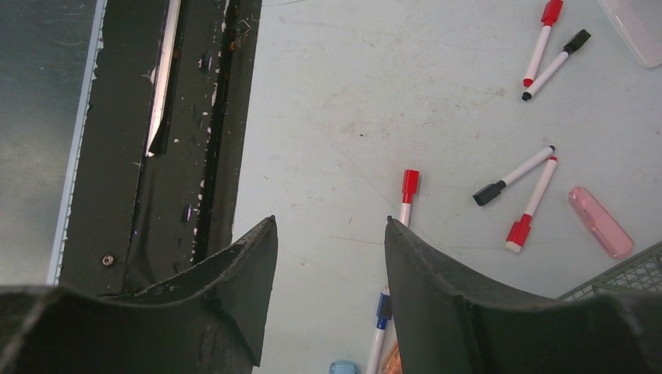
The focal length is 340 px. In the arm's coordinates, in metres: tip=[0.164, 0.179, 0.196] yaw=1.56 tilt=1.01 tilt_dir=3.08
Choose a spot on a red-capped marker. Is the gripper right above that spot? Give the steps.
Red-capped marker: pixel (517, 234)
Going straight down, the gripper lands at: (314, 226)
Offset right in the image ≈ 0.206 m
Offset up in the image ≈ -0.008 m
Image right, in the arm's axes = (cos(yaw), sin(yaw)) = (cos(1.56), sin(1.56)) = (0.011, 1.000)
Image up, in the arm's axes = (-sin(yaw), cos(yaw)) = (-1.000, 0.011)
Move = offset right × image right + offset up × image up = 0.206 × (0.011, 1.000) + (-0.008) × (-1.000, 0.011) = (0.010, 0.206) m
Goal = tip + move = (0.164, 0.179) + (0.010, 0.206) = (0.174, 0.385) m
Length of the move = √(0.010² + 0.206²) = 0.206 m
Lined up (within 0.02 m)? 0.206 ≥ 0.02, so no
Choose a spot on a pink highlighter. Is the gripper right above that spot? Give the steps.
Pink highlighter: pixel (603, 226)
Going straight down, the gripper lands at: (314, 226)
Offset right in the image ≈ 0.299 m
Offset up in the image ≈ 0.001 m
Image right, in the arm's axes = (cos(yaw), sin(yaw)) = (cos(1.56), sin(1.56)) = (0.011, 1.000)
Image up, in the arm's axes = (-sin(yaw), cos(yaw)) = (-1.000, 0.011)
Move = offset right × image right + offset up × image up = 0.299 × (0.011, 1.000) + 0.001 × (-1.000, 0.011) = (0.002, 0.299) m
Goal = tip + move = (0.164, 0.179) + (0.002, 0.299) = (0.166, 0.478) m
Length of the move = √(0.002² + 0.299²) = 0.299 m
Lined up (within 0.02 m)? 0.299 ≥ 0.02, so no
